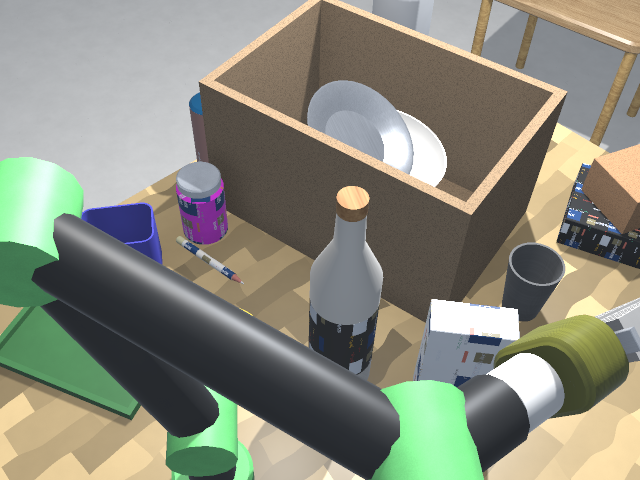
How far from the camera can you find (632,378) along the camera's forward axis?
89.4 cm

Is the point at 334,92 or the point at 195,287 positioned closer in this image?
the point at 195,287

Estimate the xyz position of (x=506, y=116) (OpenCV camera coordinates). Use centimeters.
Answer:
(24.9, -16.5, 97.0)

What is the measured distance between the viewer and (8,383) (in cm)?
87.0

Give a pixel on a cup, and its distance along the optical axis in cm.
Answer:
[535, 270], 93.9 cm

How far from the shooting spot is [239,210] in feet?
3.410

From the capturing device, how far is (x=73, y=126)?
212.3 centimetres

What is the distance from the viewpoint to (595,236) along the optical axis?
99.8cm

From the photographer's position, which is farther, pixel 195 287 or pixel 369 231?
pixel 369 231

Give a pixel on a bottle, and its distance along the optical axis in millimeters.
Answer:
(346, 289), 721 millimeters

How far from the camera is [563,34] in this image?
249.0cm

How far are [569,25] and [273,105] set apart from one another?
995 mm

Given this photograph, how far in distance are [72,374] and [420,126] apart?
1.845 ft

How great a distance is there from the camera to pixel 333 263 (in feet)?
2.343

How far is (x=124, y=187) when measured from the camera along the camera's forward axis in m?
1.965

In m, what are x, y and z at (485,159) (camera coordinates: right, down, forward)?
(0.237, -0.115, 1.039)

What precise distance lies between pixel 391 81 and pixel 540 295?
1.237 feet

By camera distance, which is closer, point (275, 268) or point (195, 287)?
point (195, 287)

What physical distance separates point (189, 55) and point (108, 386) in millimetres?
1693
